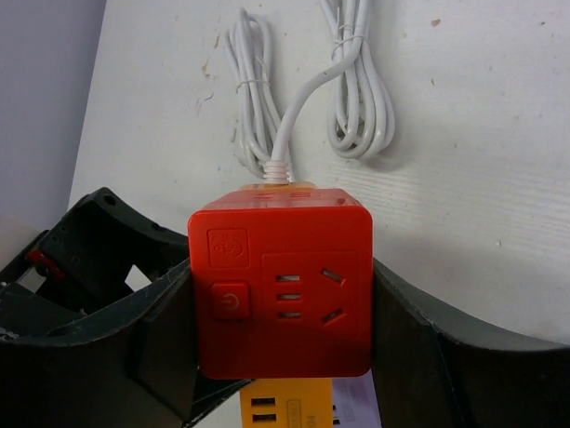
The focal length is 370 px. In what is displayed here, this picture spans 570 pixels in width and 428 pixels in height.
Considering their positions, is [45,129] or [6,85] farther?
[45,129]

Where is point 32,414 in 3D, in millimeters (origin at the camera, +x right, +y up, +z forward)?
(-37, -29, 52)

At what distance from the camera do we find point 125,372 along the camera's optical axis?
0.241ft

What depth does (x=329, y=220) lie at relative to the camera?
114mm

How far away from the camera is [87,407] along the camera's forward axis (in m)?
0.062

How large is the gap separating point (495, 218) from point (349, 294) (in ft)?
0.583

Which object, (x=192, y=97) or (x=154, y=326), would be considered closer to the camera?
(x=154, y=326)

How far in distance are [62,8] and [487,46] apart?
25.50 inches

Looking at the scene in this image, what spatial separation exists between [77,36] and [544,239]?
72.4 cm

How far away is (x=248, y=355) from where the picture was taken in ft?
0.397

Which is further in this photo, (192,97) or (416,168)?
(192,97)

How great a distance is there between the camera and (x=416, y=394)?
0.272 ft

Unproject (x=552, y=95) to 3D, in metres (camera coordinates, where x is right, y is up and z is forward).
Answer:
(0.172, 0.076, 0.231)

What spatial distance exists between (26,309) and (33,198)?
22.84 inches

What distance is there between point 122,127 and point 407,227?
45.1cm

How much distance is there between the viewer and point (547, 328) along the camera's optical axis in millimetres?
221

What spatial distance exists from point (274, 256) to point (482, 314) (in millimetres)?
194

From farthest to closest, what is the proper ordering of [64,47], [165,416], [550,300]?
1. [64,47]
2. [550,300]
3. [165,416]

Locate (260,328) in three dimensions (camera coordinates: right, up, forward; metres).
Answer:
(-0.008, -0.038, 0.119)

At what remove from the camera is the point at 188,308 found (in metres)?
0.118

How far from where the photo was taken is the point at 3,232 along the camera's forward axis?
176 millimetres

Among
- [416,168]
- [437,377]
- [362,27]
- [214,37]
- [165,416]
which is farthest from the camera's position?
[214,37]

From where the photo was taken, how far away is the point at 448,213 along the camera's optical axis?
0.859 ft
